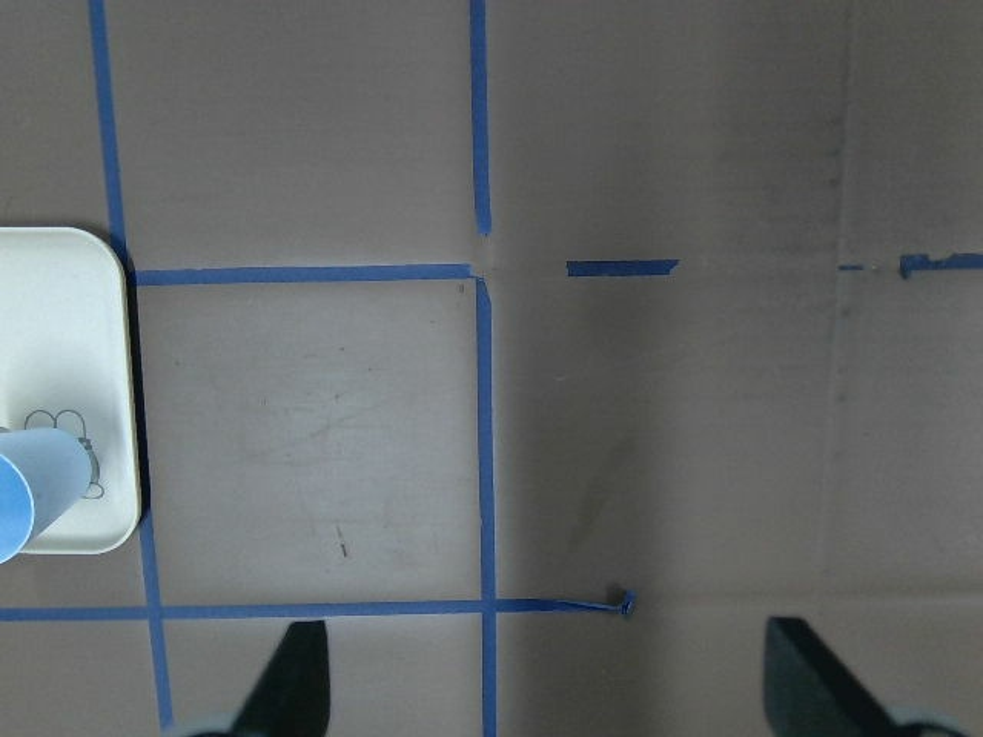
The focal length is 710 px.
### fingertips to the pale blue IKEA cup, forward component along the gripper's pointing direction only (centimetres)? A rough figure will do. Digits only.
27

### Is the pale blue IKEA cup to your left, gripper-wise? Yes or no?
yes

